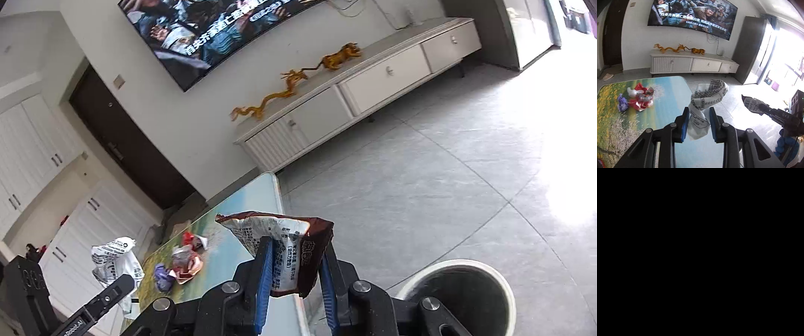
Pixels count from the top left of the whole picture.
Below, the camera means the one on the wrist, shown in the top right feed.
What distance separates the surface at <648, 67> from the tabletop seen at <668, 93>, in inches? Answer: 47.8 in.
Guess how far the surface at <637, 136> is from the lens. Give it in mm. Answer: 161 mm.
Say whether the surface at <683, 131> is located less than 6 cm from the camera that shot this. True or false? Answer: False.
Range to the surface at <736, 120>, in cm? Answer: 89.1 cm.
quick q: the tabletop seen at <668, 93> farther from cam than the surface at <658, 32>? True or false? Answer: False.
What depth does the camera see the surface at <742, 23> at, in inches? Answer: 57.1 in.
